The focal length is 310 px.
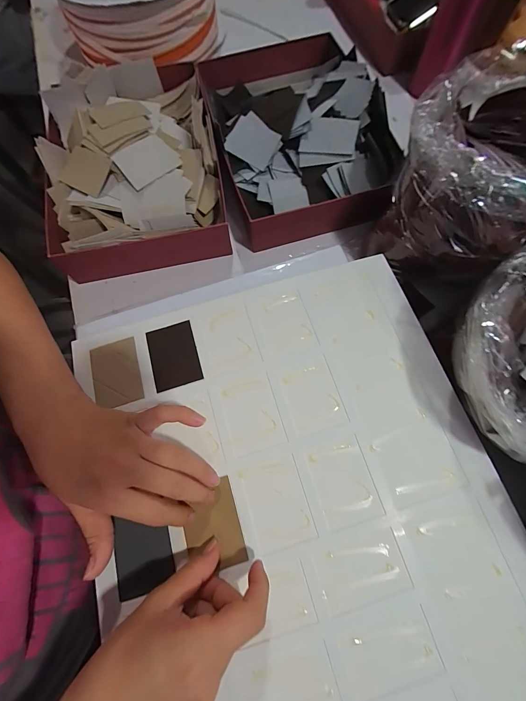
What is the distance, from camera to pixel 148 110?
0.402 m

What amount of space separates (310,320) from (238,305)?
0.079 m

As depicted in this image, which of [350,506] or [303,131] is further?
[303,131]

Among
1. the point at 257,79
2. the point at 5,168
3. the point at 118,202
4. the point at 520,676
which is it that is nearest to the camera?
the point at 520,676

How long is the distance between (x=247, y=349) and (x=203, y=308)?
2.67 inches

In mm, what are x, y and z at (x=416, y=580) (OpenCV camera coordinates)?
(122, 183, 246)

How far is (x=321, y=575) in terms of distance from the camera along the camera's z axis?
0.248 metres

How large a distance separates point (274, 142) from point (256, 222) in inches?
5.24

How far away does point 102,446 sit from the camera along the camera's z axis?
229 mm

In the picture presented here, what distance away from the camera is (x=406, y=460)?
0.276m

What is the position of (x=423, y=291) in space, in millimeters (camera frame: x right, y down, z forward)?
(195, -71, 377)

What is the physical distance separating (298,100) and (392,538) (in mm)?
493

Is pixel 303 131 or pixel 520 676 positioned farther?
pixel 303 131

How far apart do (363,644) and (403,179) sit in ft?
1.331

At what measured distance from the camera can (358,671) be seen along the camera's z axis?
22.9 cm

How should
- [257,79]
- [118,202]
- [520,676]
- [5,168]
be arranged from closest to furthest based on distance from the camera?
[520,676]
[118,202]
[257,79]
[5,168]

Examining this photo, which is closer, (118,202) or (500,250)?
(500,250)

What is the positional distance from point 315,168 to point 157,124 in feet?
0.704

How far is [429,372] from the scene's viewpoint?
0.993 feet

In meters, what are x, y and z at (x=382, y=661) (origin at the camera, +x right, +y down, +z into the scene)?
(0.090, 0.232, 0.231)

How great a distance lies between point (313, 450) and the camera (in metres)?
0.280

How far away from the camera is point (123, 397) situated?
30.5 centimetres

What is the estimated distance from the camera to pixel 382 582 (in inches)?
9.66
